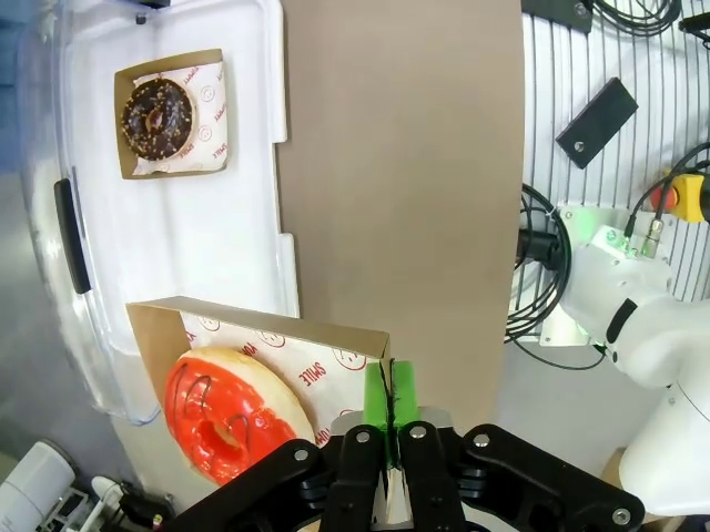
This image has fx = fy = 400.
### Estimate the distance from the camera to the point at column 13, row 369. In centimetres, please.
186.5

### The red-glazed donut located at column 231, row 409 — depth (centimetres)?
15.8

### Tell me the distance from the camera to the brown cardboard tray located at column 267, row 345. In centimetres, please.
16.1

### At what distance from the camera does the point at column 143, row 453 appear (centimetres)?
192.0

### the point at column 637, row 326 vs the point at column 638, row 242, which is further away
point at column 638, row 242

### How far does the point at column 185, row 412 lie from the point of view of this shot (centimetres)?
17.0

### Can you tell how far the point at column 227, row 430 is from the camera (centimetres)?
16.2

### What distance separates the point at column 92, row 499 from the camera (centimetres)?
225.9

